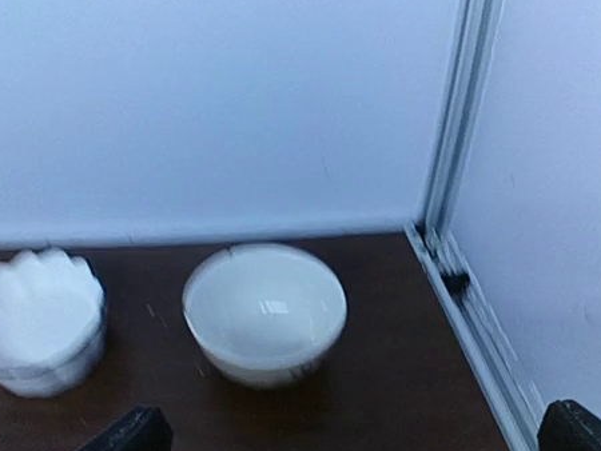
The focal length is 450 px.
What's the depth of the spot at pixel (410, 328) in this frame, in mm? Depth: 394 millimeters.
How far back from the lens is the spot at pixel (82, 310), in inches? It's about 15 inches away.
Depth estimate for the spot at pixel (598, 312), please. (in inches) About 11 inches from the camera.
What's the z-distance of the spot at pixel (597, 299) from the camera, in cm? Looks like 28 centimeters.
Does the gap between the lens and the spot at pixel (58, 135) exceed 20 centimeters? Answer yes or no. yes
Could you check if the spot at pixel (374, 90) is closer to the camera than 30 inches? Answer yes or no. yes
